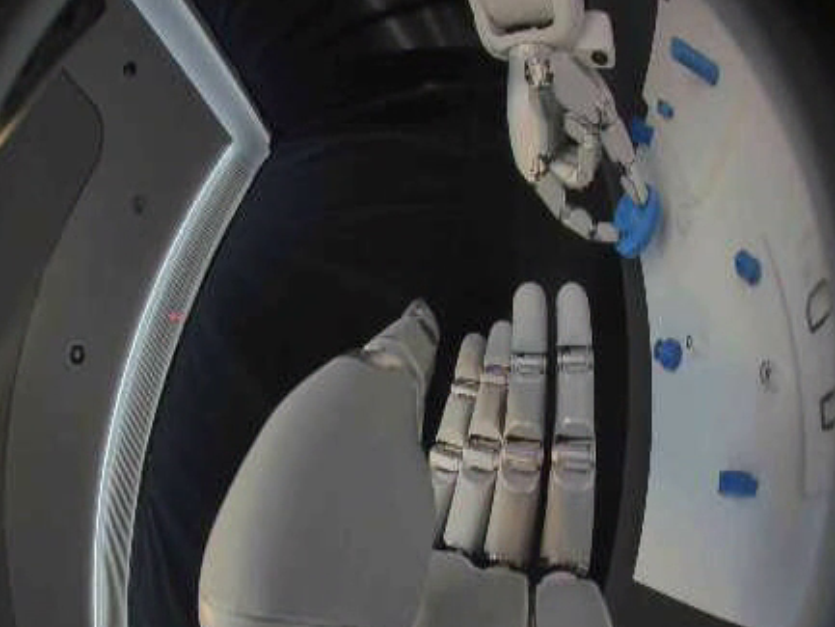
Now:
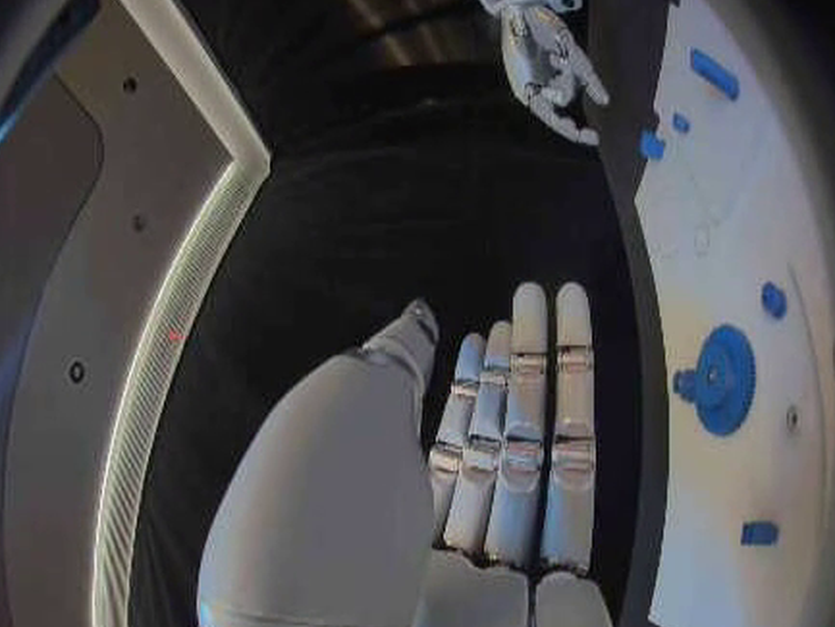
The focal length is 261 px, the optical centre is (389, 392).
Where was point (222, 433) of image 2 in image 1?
[222, 412]
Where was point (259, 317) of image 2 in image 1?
[259, 297]
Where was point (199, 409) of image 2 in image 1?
[199, 390]
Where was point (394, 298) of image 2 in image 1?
[394, 278]
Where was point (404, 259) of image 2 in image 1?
[404, 242]
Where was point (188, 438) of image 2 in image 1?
[187, 419]
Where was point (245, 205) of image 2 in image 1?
[245, 186]
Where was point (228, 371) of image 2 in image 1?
[228, 351]
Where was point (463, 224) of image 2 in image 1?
[463, 209]
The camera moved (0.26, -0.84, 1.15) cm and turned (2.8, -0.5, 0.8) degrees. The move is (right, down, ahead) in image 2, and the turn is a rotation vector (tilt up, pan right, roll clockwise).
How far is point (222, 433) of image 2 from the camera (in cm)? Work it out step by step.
Match in image 1: (222, 412)
Lens distortion: too large to triangulate
Depth by eye ≈ 74.2 cm
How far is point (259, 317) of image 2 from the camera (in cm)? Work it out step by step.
Match in image 1: (259, 297)
Lens distortion: too large to triangulate
Depth by eye ≈ 84.2 cm
